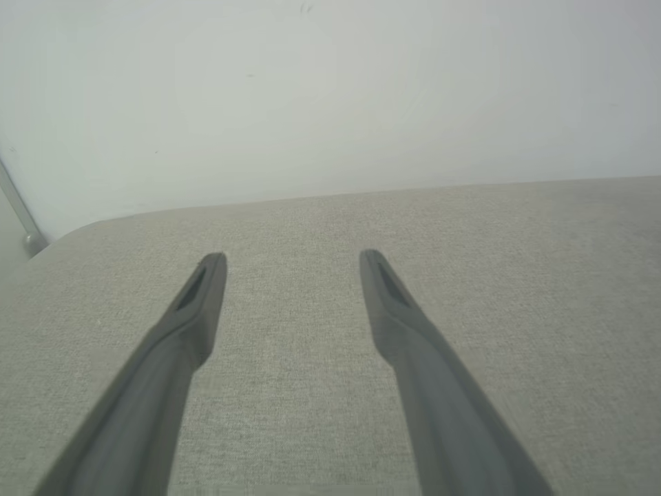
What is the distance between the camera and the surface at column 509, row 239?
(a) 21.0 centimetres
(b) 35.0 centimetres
b
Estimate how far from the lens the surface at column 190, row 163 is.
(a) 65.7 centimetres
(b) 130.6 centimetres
a
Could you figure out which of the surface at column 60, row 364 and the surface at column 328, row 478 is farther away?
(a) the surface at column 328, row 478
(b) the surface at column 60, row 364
b
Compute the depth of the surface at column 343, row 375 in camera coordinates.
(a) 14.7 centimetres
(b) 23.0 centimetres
b
